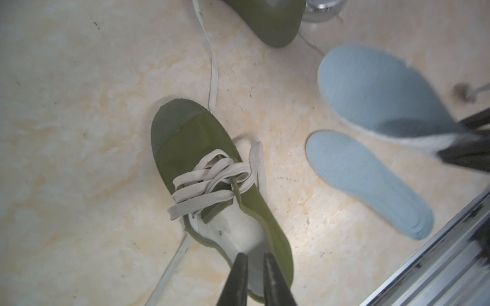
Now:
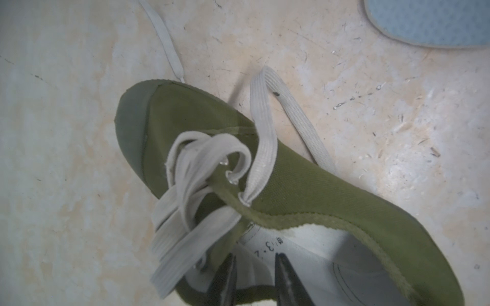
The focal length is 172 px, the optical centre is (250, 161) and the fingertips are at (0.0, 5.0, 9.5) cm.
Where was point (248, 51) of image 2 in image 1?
[253, 125]
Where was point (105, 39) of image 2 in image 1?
[174, 54]
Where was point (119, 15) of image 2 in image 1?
[193, 52]
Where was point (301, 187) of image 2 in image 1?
[256, 200]
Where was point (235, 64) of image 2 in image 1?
[243, 126]
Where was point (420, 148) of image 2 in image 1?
[303, 216]
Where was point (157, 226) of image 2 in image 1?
[183, 183]
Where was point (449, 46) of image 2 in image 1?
[326, 180]
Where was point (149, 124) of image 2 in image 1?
[186, 125]
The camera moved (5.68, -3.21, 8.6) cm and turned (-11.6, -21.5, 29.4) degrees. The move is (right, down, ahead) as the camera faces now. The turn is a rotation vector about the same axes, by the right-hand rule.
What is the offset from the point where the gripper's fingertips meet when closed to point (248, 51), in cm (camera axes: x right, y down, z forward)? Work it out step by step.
Same point in image 1: (253, 125)
Lens distortion: small
With the camera's turn undone = (253, 125) rotated by (11.6, 21.5, -29.4) degrees = (290, 70)
Disparity in x = 290 - 248 = 42 px
Pixels from centre = 290 - 250 = 40 px
Depth = (focal length * move right - pixels from centre * move ahead) / disparity = (172 * 5.68 - 40 * 8.6) / 42 = (976.96 - 344) / 42 = 632.96 / 42 = 15.1 cm
Right of the camera ≈ -0.1 cm
Down from the camera ≈ -9.1 cm
From the fingertips = (right, down, depth) - fingertips = (-0.1, -9.1, 15.1) - (0.0, 5.0, 9.5) = (-0.1, -14.1, 5.6) cm
Between the fingers? no
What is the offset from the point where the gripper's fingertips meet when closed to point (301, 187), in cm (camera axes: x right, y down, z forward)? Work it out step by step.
Same point in image 1: (256, 200)
Lens distortion: small, but non-square pixels can throw off triangulation
Depth by eye ≈ 8.0 cm
Right of the camera = (x - centre x) * depth / focal length = (301 - 250) * 8.0 / 172 = 2.4 cm
Down from the camera = (y - centre y) * depth / focal length = (187 - 161) * 8.0 / 172 = 1.2 cm
From the fingertips = (right, down, depth) - fingertips = (2.4, 1.2, 8.0) - (0.0, 5.0, 9.5) = (2.4, -3.8, -1.5) cm
Between the fingers? no
